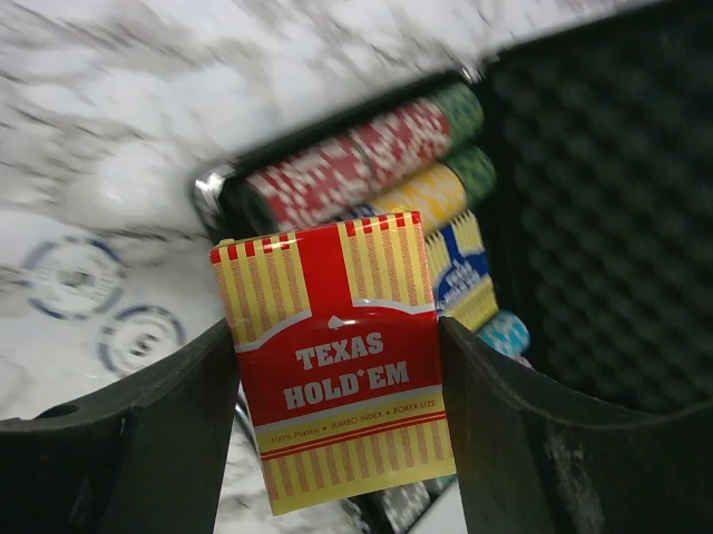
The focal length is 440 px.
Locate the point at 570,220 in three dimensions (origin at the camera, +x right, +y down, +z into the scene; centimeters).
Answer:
(15.5, -3.6, 31.9)

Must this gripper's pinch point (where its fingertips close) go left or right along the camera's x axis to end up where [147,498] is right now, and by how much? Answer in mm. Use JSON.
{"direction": "left", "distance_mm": 32}

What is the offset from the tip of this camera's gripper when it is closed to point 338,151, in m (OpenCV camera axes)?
(-0.006, -0.083, 0.088)

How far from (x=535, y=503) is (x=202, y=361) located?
7.7cm

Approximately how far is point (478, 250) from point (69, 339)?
0.273 metres

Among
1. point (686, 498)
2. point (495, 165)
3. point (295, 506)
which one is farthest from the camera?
point (495, 165)

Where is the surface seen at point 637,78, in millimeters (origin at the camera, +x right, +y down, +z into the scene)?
(156, -107, 242)

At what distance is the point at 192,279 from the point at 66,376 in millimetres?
75

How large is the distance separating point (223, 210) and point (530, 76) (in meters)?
0.216

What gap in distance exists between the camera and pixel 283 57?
0.254 metres

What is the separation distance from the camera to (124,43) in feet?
0.672

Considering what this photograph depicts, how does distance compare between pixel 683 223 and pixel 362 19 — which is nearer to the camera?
pixel 683 223

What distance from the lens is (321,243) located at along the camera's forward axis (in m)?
0.129

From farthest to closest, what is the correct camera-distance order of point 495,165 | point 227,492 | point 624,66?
point 495,165, point 227,492, point 624,66

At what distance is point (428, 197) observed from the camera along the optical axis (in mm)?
279

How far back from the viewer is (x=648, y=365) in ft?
1.084

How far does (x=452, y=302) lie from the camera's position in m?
0.334

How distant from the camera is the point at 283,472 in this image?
13.9 cm

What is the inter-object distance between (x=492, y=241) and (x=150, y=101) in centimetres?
25.4

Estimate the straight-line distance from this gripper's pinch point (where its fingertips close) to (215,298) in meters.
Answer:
0.126

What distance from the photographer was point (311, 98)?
268 mm

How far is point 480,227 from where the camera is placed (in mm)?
341

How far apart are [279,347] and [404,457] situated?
0.056 meters

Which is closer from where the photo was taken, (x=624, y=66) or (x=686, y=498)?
(x=686, y=498)

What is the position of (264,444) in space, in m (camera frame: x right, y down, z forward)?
(-0.030, 0.055, 0.137)

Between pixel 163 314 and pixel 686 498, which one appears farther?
pixel 163 314

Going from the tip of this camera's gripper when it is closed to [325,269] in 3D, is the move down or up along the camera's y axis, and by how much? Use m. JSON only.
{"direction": "up", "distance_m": 0.019}
